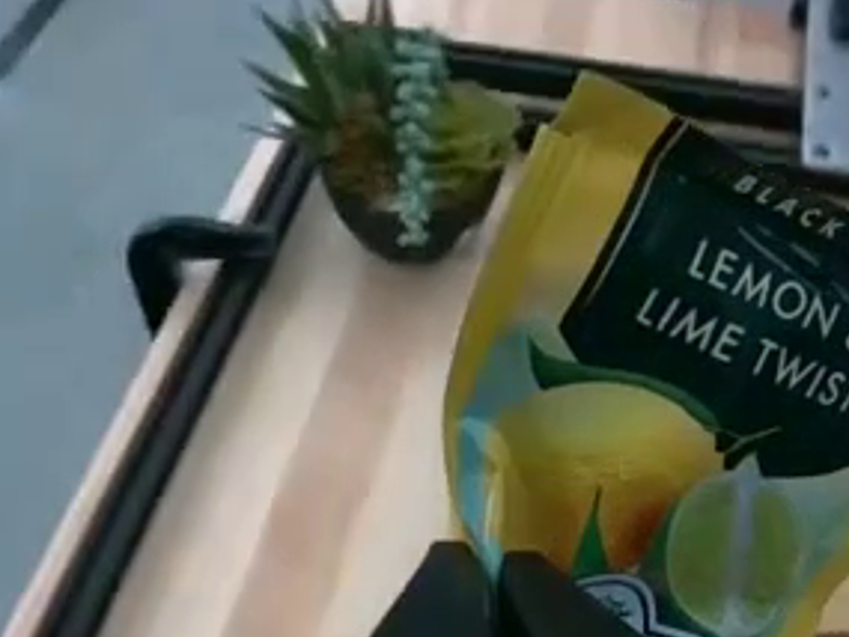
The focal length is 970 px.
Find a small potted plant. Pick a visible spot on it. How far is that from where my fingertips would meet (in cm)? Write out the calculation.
Where the fingertips would meet: pixel (503, 591), depth: about 11.0 cm
Small potted plant: pixel (409, 132), depth: about 47.4 cm
Ahead = object depth - fingertip depth = 47.4 - 11.0 = 36.4 cm
Right of the fingertips: about -1.2 cm
Down from the fingertips: about -16.2 cm
Distance = sqrt(ahead^2 + right^2 + down^2) = sqrt(36.4^2 + (-1.2)^2 + (-16.2)^2) = 39.9 cm
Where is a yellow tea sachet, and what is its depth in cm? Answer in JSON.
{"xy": [725, 364], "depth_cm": 11.1}
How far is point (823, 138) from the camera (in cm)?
55.7
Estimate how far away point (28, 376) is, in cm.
158.5
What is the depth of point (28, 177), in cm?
186.1
